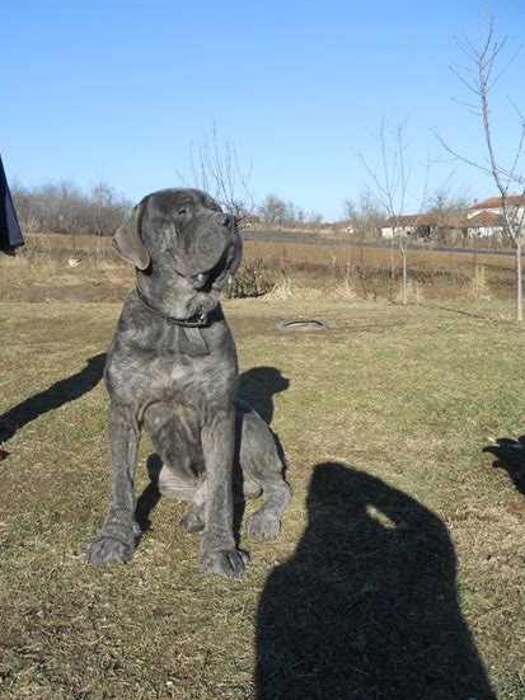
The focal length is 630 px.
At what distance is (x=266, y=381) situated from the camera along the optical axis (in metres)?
6.09

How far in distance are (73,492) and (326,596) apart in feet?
5.66

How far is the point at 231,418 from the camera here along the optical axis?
9.70 feet

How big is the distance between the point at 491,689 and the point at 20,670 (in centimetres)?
155

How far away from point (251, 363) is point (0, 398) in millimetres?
2561

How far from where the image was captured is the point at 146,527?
10.5ft

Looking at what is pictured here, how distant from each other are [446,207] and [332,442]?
2317 cm

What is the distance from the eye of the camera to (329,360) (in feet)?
22.5

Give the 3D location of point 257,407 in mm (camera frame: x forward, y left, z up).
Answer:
(5286, 43, -481)

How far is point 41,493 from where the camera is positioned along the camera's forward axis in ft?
11.8

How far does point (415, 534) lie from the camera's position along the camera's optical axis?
3106 millimetres

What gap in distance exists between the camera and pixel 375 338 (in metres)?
7.91

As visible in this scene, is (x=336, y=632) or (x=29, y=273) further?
(x=29, y=273)

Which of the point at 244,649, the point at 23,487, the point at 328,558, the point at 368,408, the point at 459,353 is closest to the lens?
the point at 244,649

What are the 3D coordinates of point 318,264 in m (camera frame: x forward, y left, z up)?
(20.87, -1.86, 2.84)

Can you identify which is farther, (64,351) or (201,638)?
(64,351)

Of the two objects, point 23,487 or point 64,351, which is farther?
point 64,351

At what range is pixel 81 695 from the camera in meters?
1.99

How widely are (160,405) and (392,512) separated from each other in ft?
4.50

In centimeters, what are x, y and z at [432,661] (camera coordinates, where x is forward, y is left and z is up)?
(217, -58, -107)

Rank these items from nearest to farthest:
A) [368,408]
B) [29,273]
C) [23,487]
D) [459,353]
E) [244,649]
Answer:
[244,649]
[23,487]
[368,408]
[459,353]
[29,273]

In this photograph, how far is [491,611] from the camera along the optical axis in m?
2.45

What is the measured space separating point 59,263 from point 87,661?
18.1m
